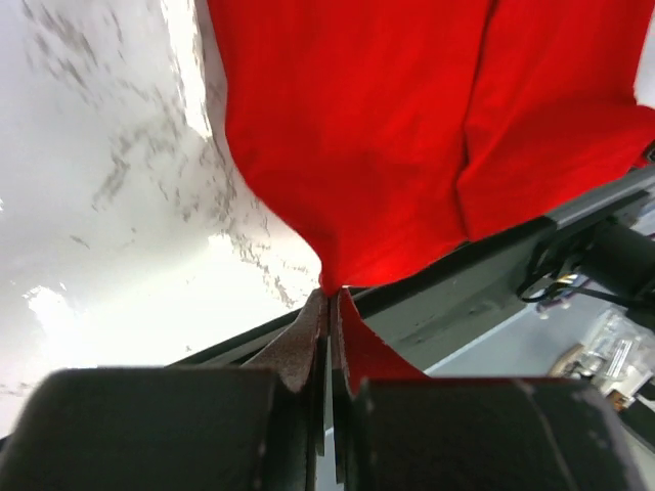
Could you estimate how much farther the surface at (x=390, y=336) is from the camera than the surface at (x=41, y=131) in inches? 7.3 inches
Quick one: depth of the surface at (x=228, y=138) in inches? 5.4 inches
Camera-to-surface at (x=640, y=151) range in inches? 8.6 inches
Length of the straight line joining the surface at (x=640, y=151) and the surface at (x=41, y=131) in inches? 10.8 inches
